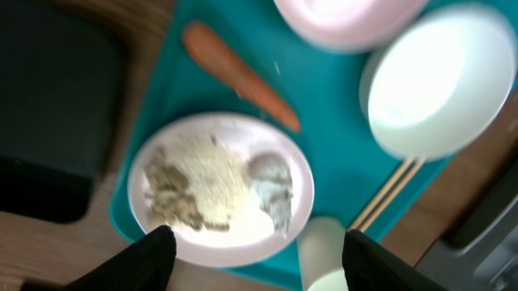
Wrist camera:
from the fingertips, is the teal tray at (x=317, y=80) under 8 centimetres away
No
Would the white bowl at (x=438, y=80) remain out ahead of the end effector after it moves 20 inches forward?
No
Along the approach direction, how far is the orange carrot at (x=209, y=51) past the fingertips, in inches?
5.6 inches
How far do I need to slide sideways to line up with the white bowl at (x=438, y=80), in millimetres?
170 millimetres right
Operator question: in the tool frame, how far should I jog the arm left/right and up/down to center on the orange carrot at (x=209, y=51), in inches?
1.5 inches left / 1.9 inches up
